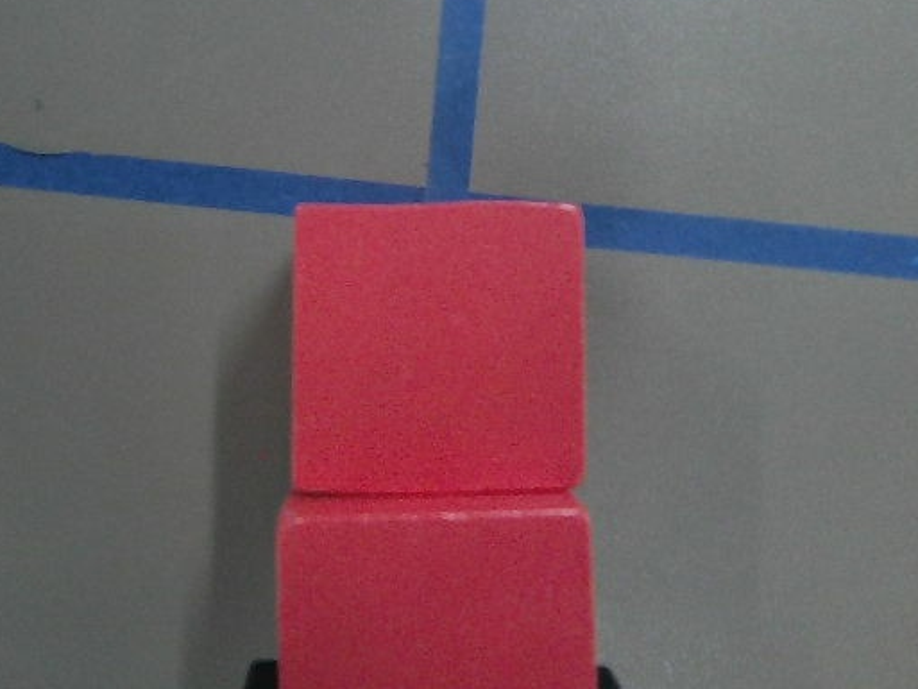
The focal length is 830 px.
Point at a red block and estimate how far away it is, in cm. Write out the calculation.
Position in the image: (457, 591)
Opposite edges: (280, 593), (591, 591)
Span in the image = √((591 - 280)² + (593 - 591)²) = 311 px
Actual span ≈ 5.0 cm
Depth = focal length · actual span / span in the image = 830 · 5.0 / 311 = 13.3 cm
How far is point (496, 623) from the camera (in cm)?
13.1
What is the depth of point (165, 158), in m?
0.193
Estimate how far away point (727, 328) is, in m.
0.190
